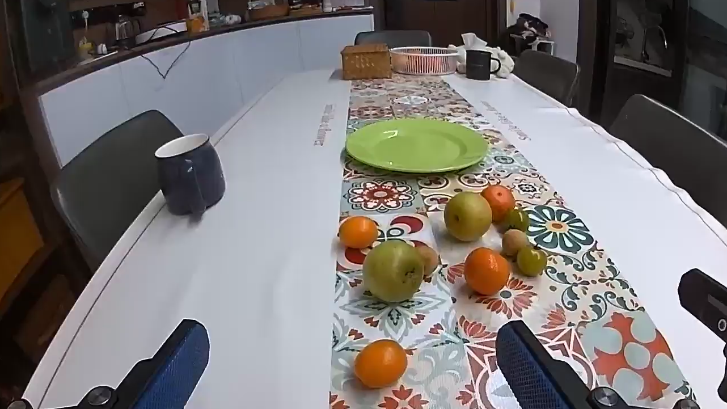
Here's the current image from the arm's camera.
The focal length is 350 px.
- Should the photographer's focus distance for the green apple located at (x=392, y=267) be set nearer or farther compared with that for the black mug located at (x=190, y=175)?
= nearer
- A person stands in front of the camera, facing it. Which of their hands, left or right, is farther from the black mug?
= left
- A vertical line sweeps across the photo from left to right. Which does it reach last, the green apple or the black mug?
= the green apple
- Of the statements the black mug is nearer or the green apple is nearer, regarding closeness to the lens, which one is an error?
= the black mug is nearer
- If you slide a card upward over the picture from the bottom, which of the black mug or the green apple disappears later?
= the black mug
